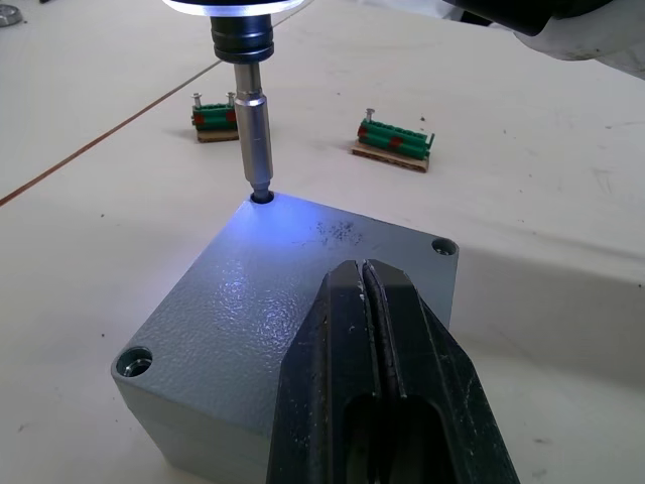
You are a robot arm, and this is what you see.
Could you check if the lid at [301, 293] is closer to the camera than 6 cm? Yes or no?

no

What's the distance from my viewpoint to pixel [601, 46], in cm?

10.5 cm

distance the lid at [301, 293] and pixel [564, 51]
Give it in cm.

10.1 cm

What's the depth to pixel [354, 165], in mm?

251 mm

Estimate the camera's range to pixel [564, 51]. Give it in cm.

11.2 cm

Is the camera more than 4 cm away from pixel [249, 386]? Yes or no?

yes

